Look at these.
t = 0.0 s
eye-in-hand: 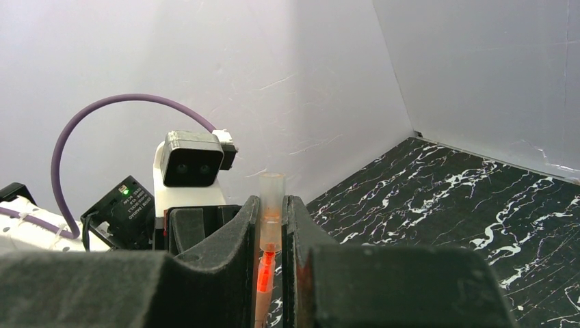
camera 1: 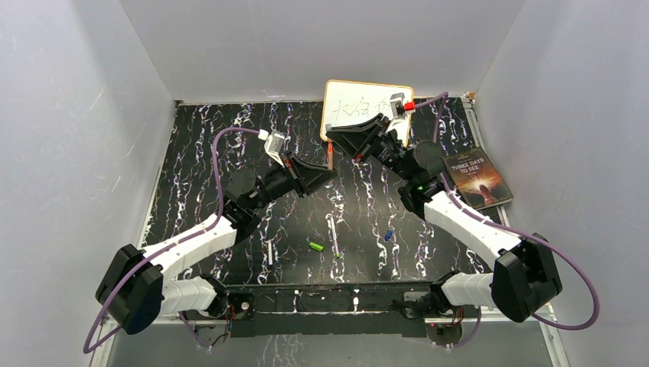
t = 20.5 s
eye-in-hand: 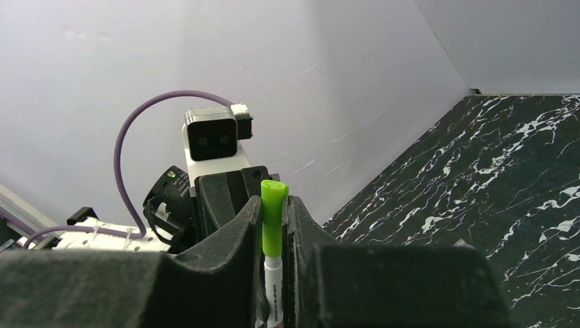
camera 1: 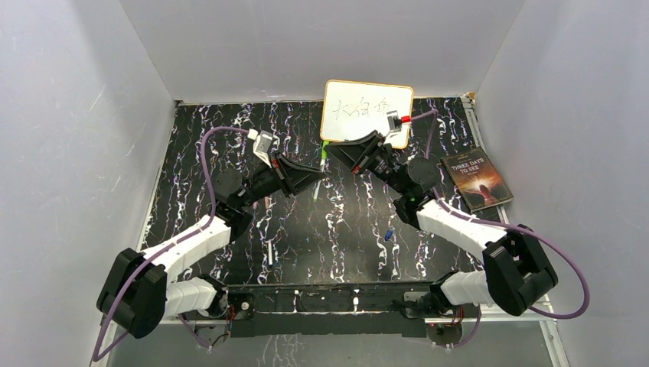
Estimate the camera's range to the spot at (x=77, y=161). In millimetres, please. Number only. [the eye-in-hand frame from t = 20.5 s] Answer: 682
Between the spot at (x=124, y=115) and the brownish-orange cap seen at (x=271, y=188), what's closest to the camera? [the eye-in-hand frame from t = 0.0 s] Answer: brownish-orange cap seen at (x=271, y=188)
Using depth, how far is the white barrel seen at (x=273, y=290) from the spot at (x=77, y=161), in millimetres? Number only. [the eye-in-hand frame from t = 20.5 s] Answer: 716
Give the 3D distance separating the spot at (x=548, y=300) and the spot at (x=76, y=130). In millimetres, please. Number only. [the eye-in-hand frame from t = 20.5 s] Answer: 877
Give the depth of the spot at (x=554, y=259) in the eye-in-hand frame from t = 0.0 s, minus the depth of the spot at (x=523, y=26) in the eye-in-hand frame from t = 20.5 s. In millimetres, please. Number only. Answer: -129
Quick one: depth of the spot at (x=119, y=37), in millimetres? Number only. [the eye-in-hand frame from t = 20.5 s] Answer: 638
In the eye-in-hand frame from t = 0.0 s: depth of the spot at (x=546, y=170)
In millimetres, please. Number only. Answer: 560
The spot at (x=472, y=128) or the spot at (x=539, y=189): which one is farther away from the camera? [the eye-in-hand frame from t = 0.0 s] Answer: spot at (x=472, y=128)
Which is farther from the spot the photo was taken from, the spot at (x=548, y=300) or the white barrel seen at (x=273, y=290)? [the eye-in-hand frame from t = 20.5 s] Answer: spot at (x=548, y=300)
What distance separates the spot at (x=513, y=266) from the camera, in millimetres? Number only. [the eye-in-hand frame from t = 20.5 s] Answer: 380
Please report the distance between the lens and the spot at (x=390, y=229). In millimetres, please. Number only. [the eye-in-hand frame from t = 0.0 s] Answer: 608
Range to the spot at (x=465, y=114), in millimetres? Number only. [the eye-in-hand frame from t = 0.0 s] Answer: 687
